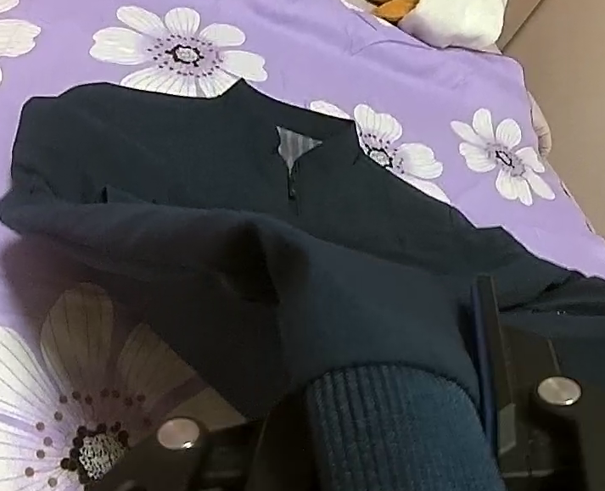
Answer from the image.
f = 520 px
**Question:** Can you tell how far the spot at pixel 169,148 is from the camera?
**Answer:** 48.6 cm

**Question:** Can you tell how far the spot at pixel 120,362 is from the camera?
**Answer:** 35.1 cm

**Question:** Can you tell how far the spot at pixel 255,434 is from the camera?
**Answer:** 8.7 cm

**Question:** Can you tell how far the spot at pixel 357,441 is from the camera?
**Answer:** 7.1 cm

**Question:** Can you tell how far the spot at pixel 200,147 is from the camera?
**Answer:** 51.6 cm

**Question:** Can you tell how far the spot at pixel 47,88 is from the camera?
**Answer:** 48.2 cm

